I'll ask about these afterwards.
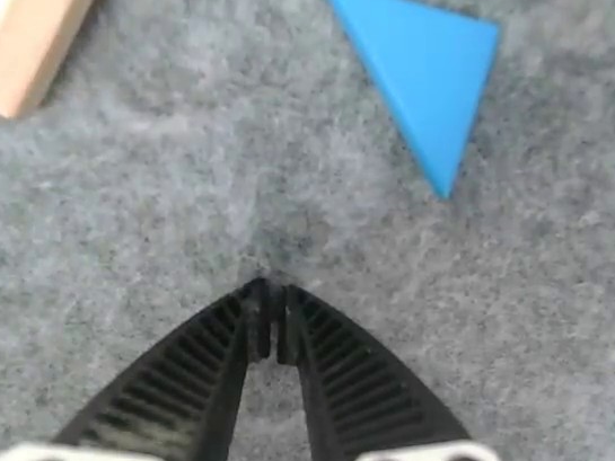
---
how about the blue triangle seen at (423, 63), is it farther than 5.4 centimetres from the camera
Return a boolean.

true

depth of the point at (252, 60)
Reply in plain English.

Roughly 10.3 centimetres.

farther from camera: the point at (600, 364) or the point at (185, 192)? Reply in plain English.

I'd go with the point at (600, 364).

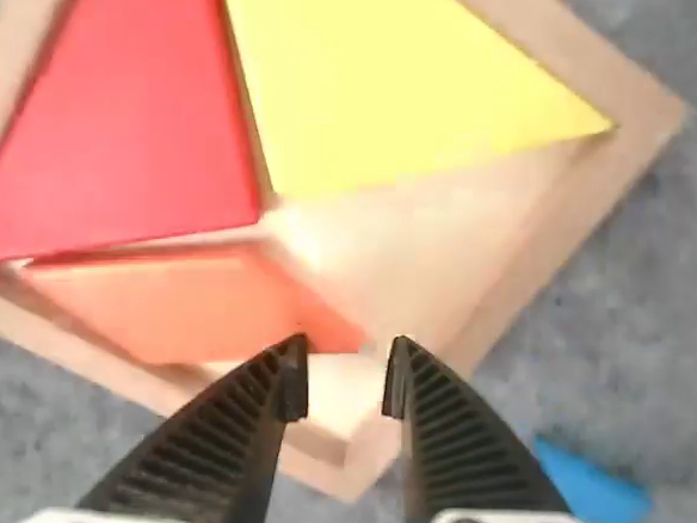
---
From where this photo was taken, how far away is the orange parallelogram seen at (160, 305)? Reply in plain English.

Somewhere near 12.1 centimetres.

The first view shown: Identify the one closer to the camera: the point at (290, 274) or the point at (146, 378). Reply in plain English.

The point at (146, 378), by the look of it.

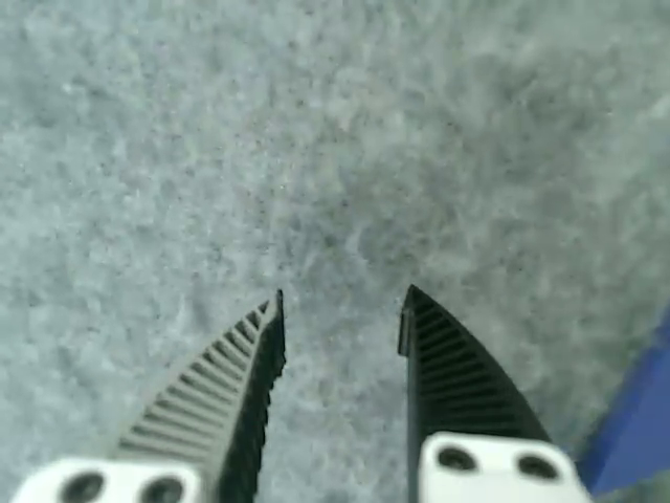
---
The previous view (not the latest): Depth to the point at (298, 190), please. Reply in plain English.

The camera is 10.9 centimetres from the point at (298, 190).

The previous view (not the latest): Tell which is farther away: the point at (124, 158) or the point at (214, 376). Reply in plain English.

That would be the point at (214, 376).

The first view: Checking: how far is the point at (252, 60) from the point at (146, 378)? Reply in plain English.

That's roughly 6.4 centimetres.

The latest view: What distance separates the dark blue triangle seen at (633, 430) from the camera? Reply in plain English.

Close to 13.5 centimetres.

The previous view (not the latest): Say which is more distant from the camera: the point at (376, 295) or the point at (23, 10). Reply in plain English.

The more distant is the point at (376, 295).

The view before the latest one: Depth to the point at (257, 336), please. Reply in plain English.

Approximately 12.5 centimetres.

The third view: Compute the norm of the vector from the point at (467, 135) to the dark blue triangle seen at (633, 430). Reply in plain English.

I'd say 9.6 centimetres.

